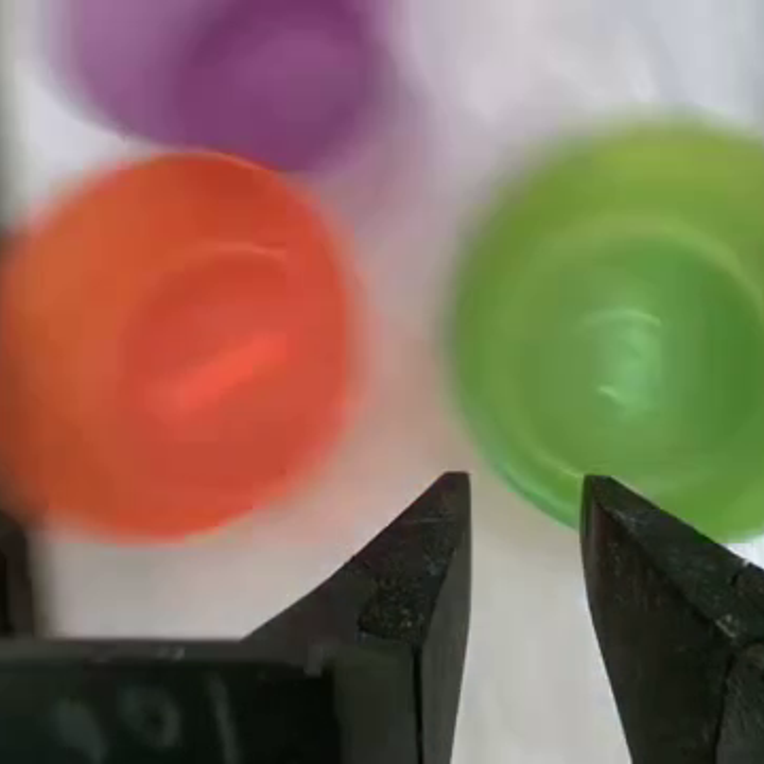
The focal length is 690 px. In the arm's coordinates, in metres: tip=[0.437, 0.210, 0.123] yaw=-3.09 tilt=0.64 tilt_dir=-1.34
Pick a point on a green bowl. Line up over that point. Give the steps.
Green bowl: at (671, 327)
Going straight down, the gripper lands at: (542, 538)
Error right in the image ≈ 0.048 m
Error up in the image ≈ 0.073 m
Image right, in the arm's axes = (cos(yaw), sin(yaw)) = (cos(-3.09), sin(-3.09)) = (-0.999, -0.052)
Image up, in the arm's axes = (-sin(yaw), cos(yaw)) = (0.052, -0.999)
Move = error right × image right + error up × image up = 0.048 × (-0.999, -0.052) + 0.073 × (0.052, -0.999) = (-0.044, -0.075) m
New position = tip + move = (0.437, 0.210) + (-0.044, -0.075) = (0.393, 0.135) m
Length of the move = √((-0.044)² + (-0.075)²) = 0.087 m
Already lined up (within 0.02 m)? 0.087 ≥ 0.02, so no
